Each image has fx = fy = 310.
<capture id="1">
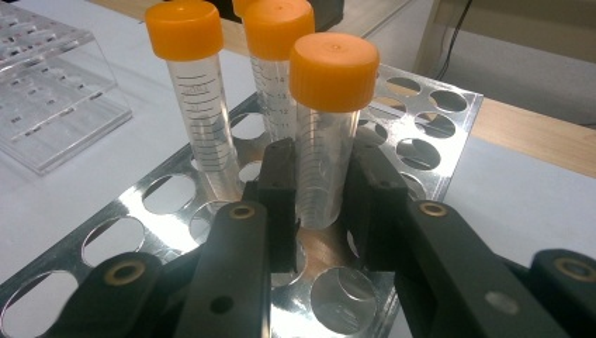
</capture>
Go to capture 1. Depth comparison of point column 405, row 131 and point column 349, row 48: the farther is point column 405, row 131.
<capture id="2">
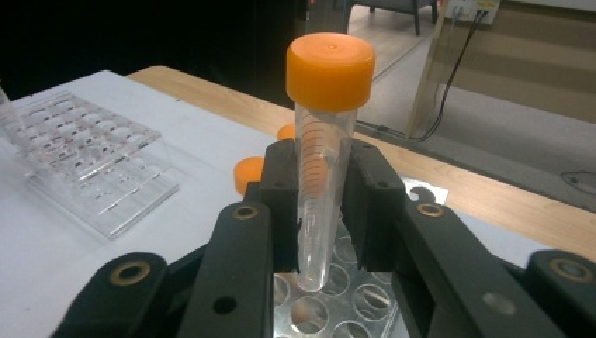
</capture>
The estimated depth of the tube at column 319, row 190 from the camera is 86 mm.
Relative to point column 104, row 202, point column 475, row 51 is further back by 940 mm.
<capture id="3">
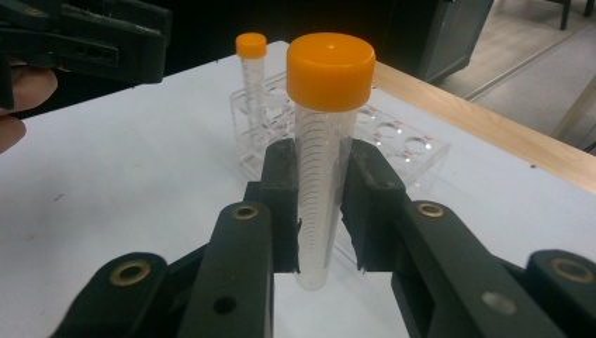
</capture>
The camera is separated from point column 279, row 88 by 263 mm.
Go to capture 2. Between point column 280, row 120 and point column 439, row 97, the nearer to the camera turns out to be point column 280, row 120.
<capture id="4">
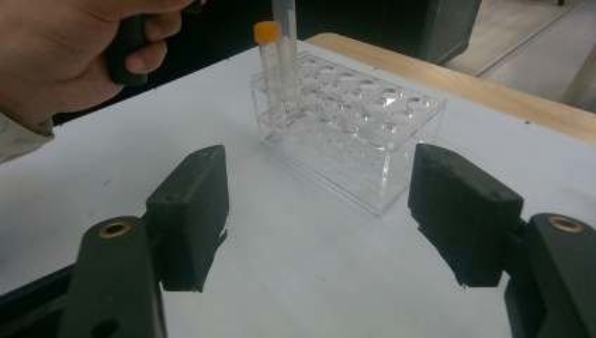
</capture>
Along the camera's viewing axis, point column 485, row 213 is 71 mm out.
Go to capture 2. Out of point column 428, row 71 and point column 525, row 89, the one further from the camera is point column 428, row 71.
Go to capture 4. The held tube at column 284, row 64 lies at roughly 247 mm from the camera.
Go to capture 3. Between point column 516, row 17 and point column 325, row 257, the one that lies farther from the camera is point column 516, row 17.
